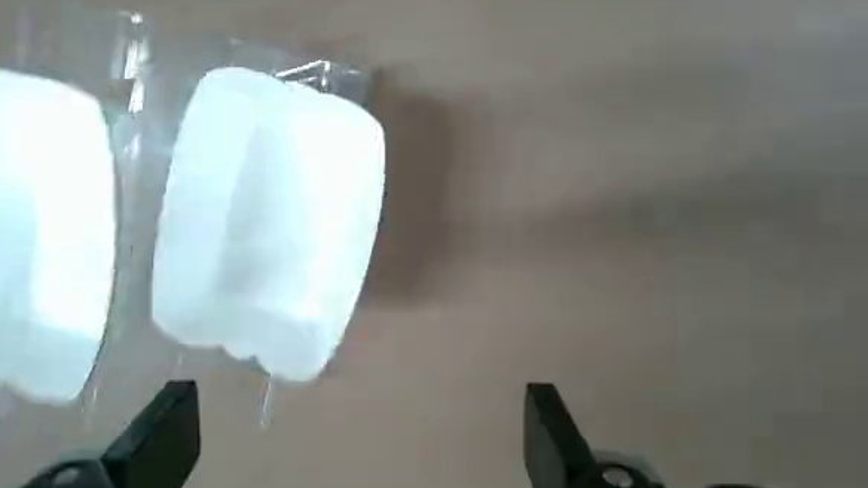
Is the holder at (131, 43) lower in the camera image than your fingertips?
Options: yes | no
no
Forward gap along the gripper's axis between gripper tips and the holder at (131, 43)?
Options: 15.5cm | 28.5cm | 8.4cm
28.5cm
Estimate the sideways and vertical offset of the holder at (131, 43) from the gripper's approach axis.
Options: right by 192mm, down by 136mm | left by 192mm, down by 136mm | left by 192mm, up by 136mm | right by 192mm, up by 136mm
left by 192mm, up by 136mm
